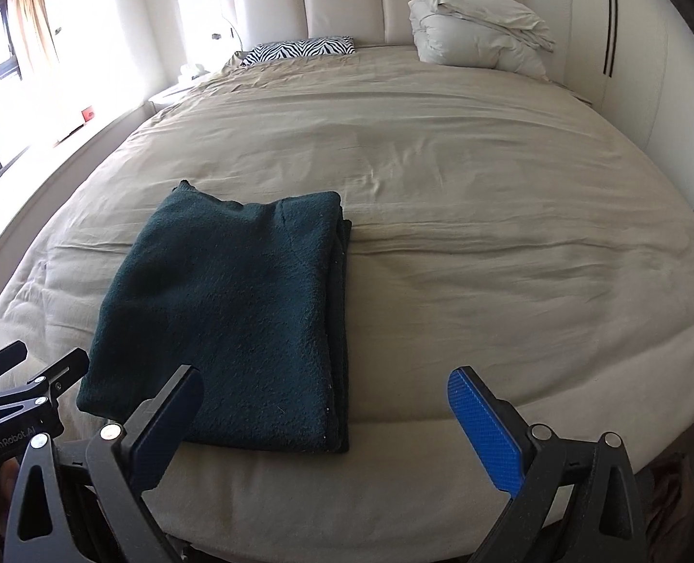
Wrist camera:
[request] please estimate depth for the surface at (x=389, y=536)
(1) 33.1 cm
(2) 15.3 cm
[reply] (2)
[request] Which is closer to the camera if you compare the surface at (x=195, y=50) and the surface at (x=124, y=150)?
(1) the surface at (x=195, y=50)
(2) the surface at (x=124, y=150)
[reply] (2)
[request] The surface at (x=300, y=431): more than 8.9 cm from the lens or not?
(1) Yes
(2) No
[reply] (1)
[request] In three-dimensional space, how far apart are the surface at (x=195, y=50) and the surface at (x=517, y=392)?
(1) 159.7 cm
(2) 421.6 cm
(3) 259.4 cm
[reply] (3)
